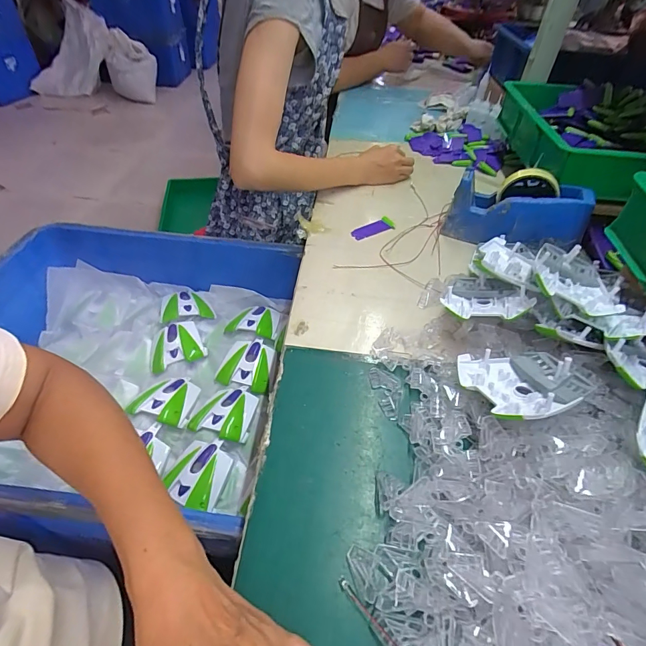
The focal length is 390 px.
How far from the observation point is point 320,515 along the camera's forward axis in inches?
13.46

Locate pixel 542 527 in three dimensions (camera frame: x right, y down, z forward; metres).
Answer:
(0.162, 0.151, 0.289)

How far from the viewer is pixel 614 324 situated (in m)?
0.431

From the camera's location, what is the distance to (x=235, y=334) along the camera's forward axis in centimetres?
71.4

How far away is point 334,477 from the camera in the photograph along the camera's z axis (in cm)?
36.7

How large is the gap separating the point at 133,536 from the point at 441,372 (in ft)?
1.079

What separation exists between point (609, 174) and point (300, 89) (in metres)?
0.517

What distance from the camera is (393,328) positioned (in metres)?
0.489

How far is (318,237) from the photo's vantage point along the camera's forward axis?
0.636 meters

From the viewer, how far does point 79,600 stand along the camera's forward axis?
361 millimetres

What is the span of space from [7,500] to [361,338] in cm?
40.8

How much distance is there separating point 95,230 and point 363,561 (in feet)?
2.350

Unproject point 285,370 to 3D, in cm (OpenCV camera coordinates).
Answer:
(-4.4, 5.4, 45.1)

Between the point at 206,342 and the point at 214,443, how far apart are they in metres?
0.210

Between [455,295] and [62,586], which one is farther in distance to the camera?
[455,295]

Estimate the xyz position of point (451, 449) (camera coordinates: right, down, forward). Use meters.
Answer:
(0.119, 0.117, 0.363)

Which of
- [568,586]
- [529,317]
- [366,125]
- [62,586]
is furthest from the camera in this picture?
[366,125]

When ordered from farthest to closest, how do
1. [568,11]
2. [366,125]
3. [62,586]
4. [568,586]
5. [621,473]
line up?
1. [366,125]
2. [568,11]
3. [62,586]
4. [621,473]
5. [568,586]

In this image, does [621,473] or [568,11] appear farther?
[568,11]

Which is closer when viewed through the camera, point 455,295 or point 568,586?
point 568,586

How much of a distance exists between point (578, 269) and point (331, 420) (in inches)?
14.10

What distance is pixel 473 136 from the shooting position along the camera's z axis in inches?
35.52

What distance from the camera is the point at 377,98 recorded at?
43.37 inches
